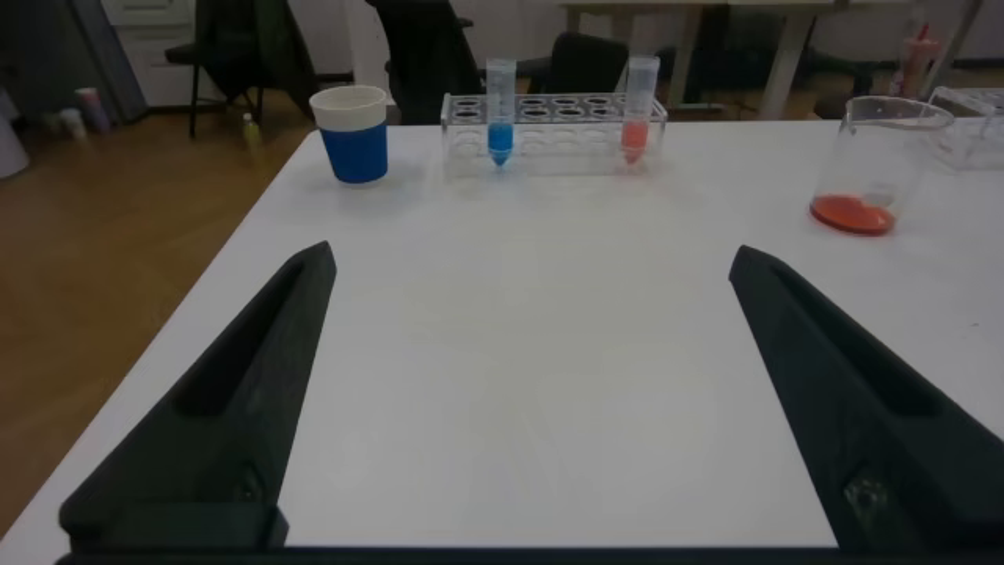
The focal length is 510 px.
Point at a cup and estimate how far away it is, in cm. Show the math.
Location: (361, 149)
Edge pixels: (347, 87), (350, 183)
Apparent size = sqrt((350 - 347)^2 + (183 - 87)^2) = 96 px
True size: about 10.3 cm
Depth = focal length * true size / apparent size = 510 * 10.3 / 96 = 54.7 cm
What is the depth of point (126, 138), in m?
2.533
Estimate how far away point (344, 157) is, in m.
0.531
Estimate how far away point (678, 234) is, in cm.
47.3
